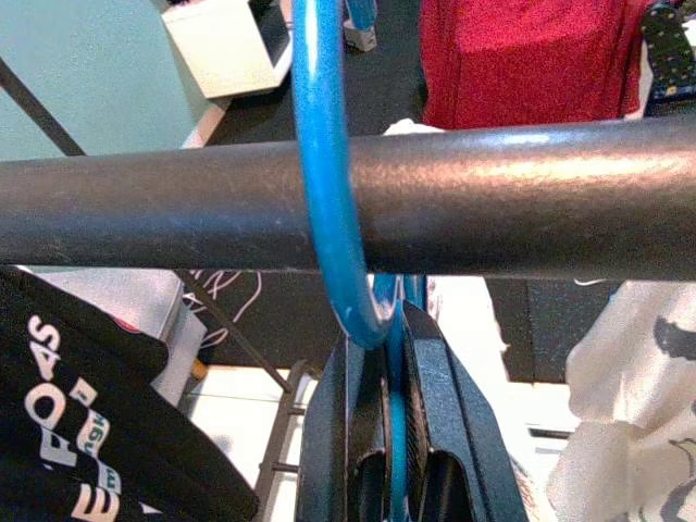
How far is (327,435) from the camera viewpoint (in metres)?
0.07

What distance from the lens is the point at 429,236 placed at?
0.07m

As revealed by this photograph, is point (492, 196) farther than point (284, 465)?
No

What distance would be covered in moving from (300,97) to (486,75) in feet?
3.45

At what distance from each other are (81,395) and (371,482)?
490mm

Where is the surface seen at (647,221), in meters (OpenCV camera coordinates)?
(0.045, -0.005, 0.066)

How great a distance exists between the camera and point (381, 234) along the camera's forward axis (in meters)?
0.07

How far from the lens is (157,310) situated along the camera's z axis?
0.86 m

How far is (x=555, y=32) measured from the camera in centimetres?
93.7

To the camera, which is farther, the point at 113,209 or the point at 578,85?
the point at 578,85

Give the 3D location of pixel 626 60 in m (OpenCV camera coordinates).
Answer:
(0.587, -0.404, 0.935)

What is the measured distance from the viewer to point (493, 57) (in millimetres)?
972

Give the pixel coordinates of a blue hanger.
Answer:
(323, 163)

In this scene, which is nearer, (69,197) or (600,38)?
(69,197)

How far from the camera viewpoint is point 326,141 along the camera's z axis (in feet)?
0.20

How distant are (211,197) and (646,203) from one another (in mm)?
69

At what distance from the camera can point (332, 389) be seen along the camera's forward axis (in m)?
0.08

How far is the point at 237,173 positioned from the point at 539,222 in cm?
5.1

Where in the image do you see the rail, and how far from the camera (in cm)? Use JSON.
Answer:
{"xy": [521, 207], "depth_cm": 7.0}
